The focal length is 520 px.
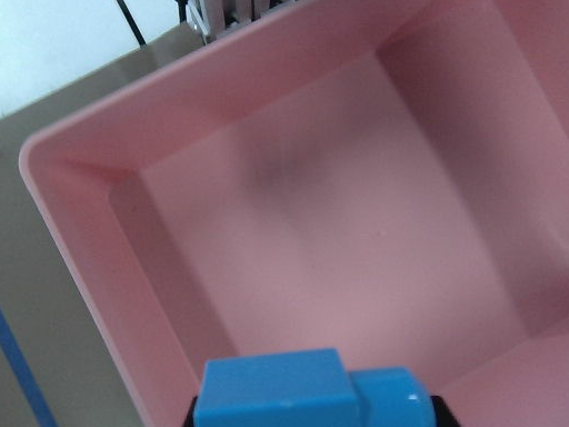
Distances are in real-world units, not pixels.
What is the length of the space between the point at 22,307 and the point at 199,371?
11.7cm

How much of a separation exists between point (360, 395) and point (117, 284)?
18.0 centimetres

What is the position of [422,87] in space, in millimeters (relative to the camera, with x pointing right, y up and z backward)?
(92, 84, -347)

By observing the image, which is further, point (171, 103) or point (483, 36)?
point (483, 36)

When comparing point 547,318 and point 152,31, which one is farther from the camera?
point 152,31

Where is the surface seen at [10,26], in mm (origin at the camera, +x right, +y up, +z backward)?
(-213, 145, -404)

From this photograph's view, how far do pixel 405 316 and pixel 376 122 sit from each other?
0.127 meters

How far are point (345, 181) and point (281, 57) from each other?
0.301ft

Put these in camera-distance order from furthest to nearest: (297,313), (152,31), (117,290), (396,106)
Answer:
(152,31), (396,106), (297,313), (117,290)

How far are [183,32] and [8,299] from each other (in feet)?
0.669

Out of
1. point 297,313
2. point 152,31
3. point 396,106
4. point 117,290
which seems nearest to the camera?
point 117,290

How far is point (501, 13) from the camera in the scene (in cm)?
35.3

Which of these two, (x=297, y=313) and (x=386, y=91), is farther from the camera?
(x=386, y=91)

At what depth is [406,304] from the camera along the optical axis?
12.94 inches

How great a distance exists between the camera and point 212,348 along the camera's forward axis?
0.317m

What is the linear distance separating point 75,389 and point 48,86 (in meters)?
0.231

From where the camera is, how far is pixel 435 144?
34.3cm

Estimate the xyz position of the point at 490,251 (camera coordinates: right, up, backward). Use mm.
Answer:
(134, -25, -336)

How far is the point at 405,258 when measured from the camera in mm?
332

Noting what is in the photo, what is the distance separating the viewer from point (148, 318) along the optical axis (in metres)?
0.290

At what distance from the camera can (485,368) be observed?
32.6cm

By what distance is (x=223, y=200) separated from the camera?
0.330 m

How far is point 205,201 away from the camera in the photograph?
0.329 meters
